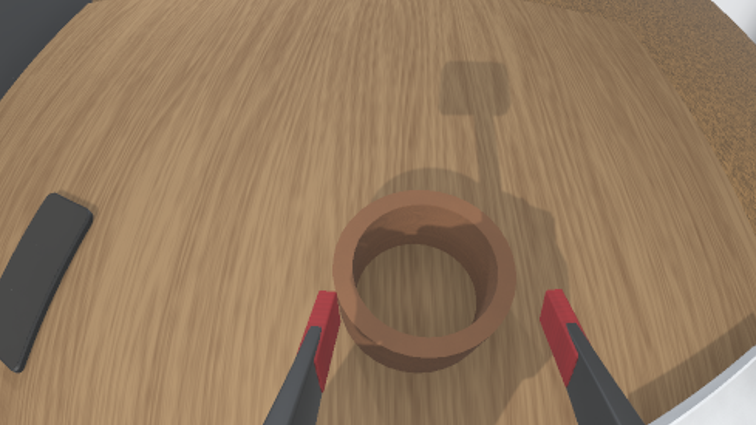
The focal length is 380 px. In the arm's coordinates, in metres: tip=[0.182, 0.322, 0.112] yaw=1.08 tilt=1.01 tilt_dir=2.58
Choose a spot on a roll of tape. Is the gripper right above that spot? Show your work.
Roll of tape: at (439, 232)
Going straight down, the gripper lands at: (418, 353)
Offset right in the image ≈ 0.011 m
Offset up in the image ≈ 0.072 m
Image right, in the arm's axes = (cos(yaw), sin(yaw)) = (cos(1.08), sin(1.08)) = (0.471, 0.882)
Image up, in the arm's axes = (-sin(yaw), cos(yaw)) = (-0.882, 0.471)
Move = offset right × image right + offset up × image up = 0.011 × (0.471, 0.882) + 0.072 × (-0.882, 0.471) = (-0.058, 0.044) m
Goal = tip + move = (0.182, 0.322) + (-0.058, 0.044) = (0.124, 0.366) m
Distance to move = √((-0.058)² + 0.044²) = 0.073 m
Lined up (within 0.02 m)? 0.073 ≥ 0.02, so no
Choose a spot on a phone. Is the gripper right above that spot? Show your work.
Phone: at (33, 278)
Going straight down, the gripper lands at: (418, 353)
Offset right in the image ≈ -0.294 m
Offset up in the image ≈ 0.001 m
Image right, in the arm's axes = (cos(yaw), sin(yaw)) = (cos(1.08), sin(1.08)) = (0.471, 0.882)
Image up, in the arm's axes = (-sin(yaw), cos(yaw)) = (-0.882, 0.471)
Move = offset right × image right + offset up × image up = -0.294 × (0.471, 0.882) + 0.001 × (-0.882, 0.471) = (-0.139, -0.259) m
Goal = tip + move = (0.182, 0.322) + (-0.139, -0.259) = (0.043, 0.063) m
Distance to move = √((-0.139)² + (-0.259)²) = 0.294 m
Lined up (within 0.02 m)? 0.294 ≥ 0.02, so no
